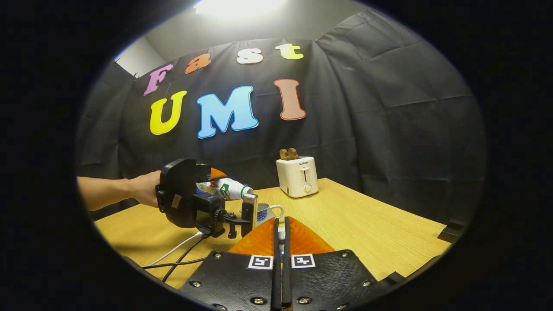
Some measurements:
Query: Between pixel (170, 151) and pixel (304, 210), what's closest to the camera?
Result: pixel (304, 210)
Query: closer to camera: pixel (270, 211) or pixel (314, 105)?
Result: pixel (270, 211)
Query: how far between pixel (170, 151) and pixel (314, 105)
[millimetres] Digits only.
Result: 960
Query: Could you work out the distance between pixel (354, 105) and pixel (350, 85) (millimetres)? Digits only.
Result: 153
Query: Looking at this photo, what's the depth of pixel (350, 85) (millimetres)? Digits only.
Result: 610
